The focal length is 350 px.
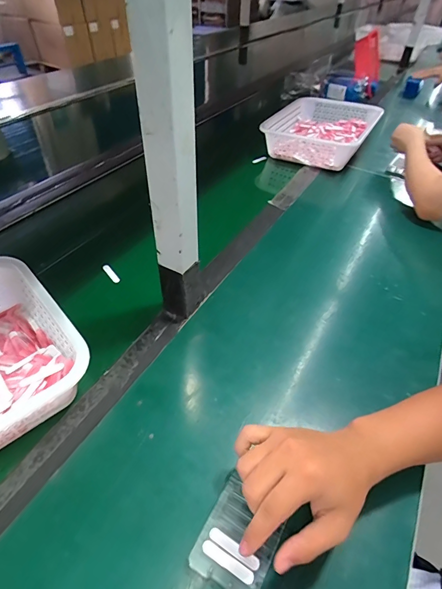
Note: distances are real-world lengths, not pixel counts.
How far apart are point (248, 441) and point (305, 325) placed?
0.809 feet

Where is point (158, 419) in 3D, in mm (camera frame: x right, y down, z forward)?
(-75, 149, 418)

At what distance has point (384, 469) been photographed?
0.323 metres

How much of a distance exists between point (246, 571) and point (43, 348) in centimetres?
33.8

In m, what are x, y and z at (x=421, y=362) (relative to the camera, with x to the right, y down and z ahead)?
(0.288, 0.098, 0.503)

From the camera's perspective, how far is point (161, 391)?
0.441 meters

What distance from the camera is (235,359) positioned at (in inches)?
18.98

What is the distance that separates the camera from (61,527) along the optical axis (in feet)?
1.109

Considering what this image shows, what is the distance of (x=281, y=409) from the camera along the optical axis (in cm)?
43.7

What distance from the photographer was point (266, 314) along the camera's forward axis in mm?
558

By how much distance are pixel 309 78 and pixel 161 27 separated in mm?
1449

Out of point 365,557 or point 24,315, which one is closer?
point 365,557

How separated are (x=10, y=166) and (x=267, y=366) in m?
1.185

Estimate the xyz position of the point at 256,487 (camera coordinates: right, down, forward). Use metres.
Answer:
(0.031, 0.165, 0.298)

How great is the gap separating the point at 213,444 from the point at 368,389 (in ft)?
0.718

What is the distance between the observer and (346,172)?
94.8 cm

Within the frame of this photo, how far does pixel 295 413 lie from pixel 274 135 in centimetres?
75.8

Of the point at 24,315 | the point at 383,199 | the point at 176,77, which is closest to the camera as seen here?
the point at 176,77

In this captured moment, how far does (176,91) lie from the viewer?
324 mm

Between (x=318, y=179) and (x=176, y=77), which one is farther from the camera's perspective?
(x=318, y=179)

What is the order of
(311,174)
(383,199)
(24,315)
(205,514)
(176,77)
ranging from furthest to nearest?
(311,174)
(383,199)
(24,315)
(205,514)
(176,77)

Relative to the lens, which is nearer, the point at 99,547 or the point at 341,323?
the point at 99,547

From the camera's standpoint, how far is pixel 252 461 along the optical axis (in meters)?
0.316
